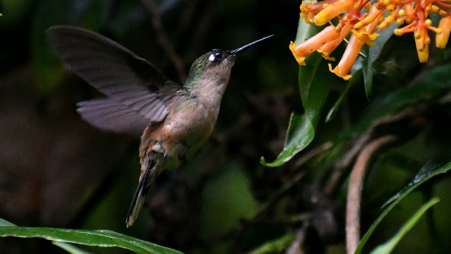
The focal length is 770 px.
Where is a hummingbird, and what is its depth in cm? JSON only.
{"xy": [147, 100], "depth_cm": 32.7}
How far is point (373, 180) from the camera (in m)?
0.40
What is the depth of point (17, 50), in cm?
44.3
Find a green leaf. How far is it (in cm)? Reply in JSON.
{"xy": [309, 97], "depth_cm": 28.3}
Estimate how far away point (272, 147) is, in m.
0.41
